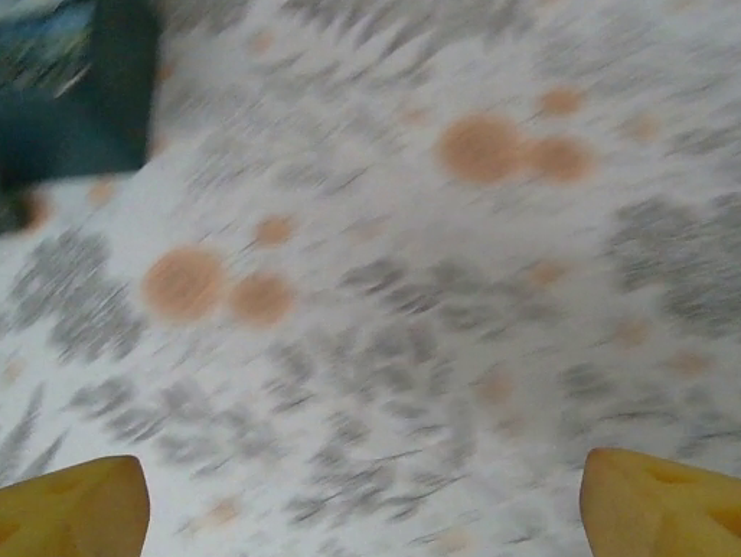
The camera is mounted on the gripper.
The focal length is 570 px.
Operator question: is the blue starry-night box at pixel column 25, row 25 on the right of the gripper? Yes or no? No
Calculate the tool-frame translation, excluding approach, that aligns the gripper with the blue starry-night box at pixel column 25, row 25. Left 6.2 inches, then up 2.5 inches
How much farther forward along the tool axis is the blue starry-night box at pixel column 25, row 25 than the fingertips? Around 8.7 inches
